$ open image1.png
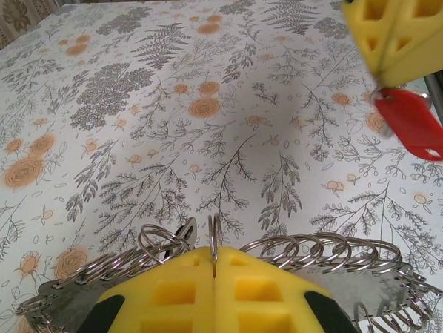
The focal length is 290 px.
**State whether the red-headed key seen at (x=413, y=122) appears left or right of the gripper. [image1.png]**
Right

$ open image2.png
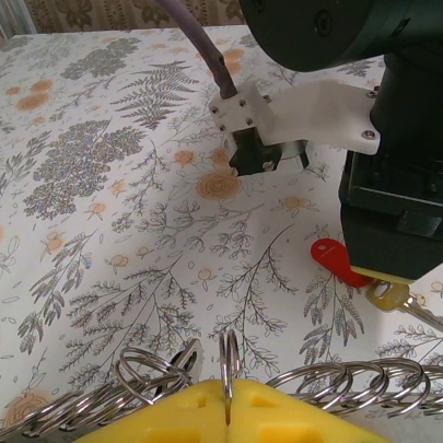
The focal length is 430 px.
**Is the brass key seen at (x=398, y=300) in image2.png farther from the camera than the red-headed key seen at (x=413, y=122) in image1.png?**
Yes

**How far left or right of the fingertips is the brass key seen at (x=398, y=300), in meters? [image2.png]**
0.105 m to the right

